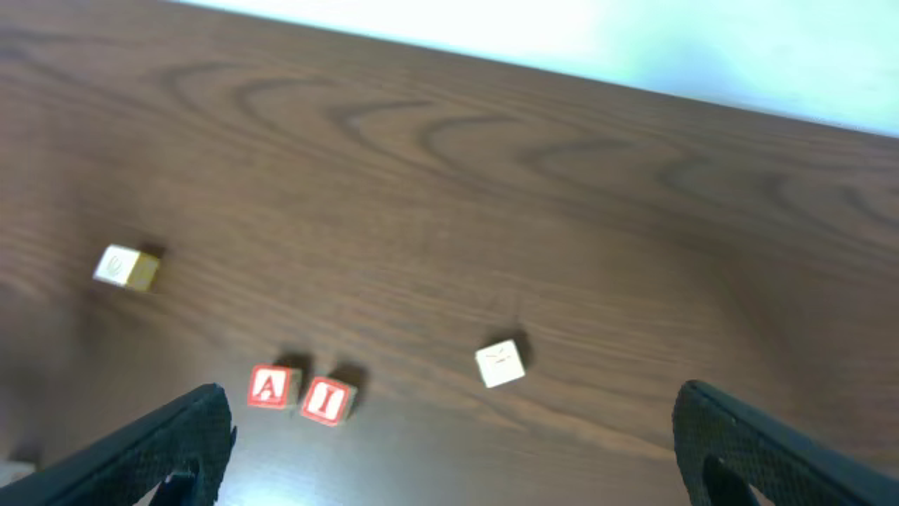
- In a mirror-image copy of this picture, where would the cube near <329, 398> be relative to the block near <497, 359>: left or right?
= right
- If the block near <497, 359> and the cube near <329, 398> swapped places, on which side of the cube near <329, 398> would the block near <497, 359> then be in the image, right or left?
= left
